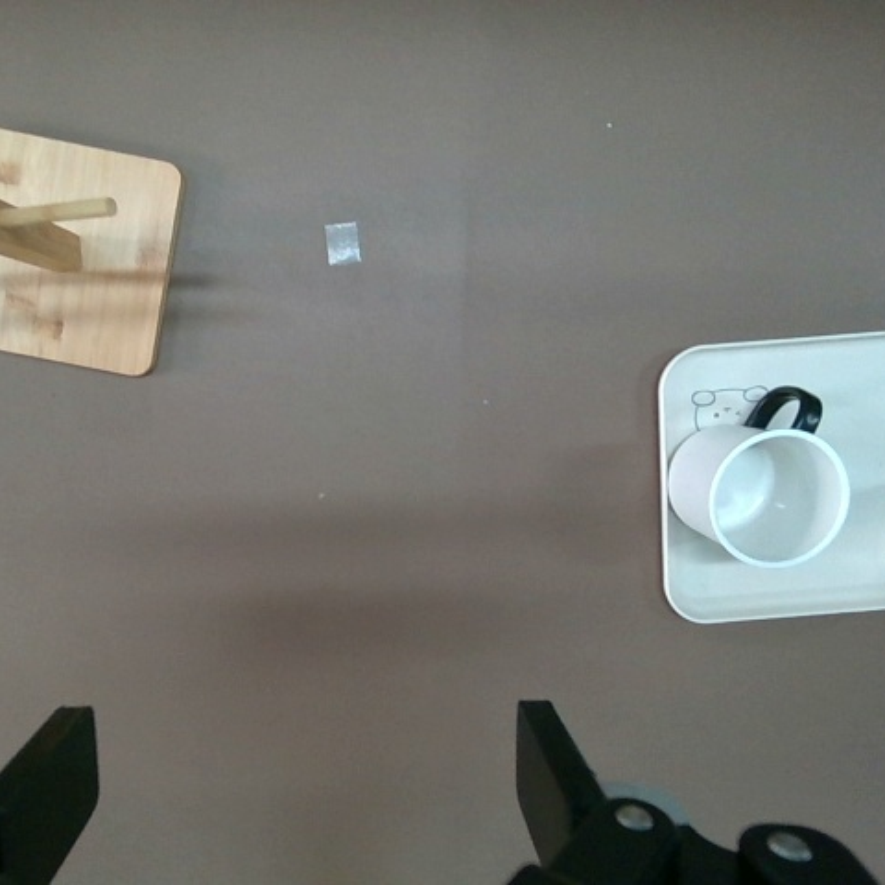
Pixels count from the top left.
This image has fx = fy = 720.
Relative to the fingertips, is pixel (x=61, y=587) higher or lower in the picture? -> Higher
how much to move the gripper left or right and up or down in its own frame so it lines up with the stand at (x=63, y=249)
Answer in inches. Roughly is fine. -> 8 inches left / 7 inches up
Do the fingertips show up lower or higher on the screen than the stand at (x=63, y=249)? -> Lower
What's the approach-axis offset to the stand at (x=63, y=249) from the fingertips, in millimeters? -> Around 354 millimeters
